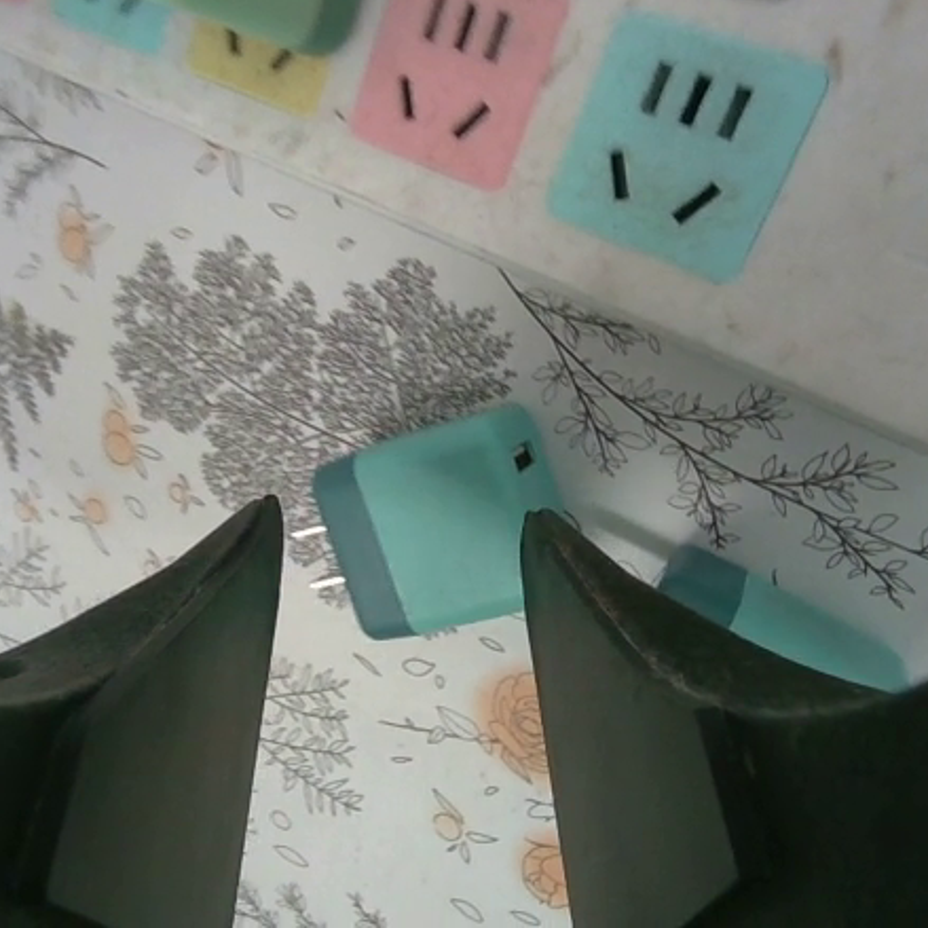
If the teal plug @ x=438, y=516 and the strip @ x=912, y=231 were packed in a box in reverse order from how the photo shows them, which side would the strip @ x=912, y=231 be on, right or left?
left
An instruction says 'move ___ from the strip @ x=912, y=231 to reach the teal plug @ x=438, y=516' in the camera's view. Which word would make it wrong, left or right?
right
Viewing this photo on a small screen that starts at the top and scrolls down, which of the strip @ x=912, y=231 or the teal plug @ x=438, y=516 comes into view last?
the teal plug
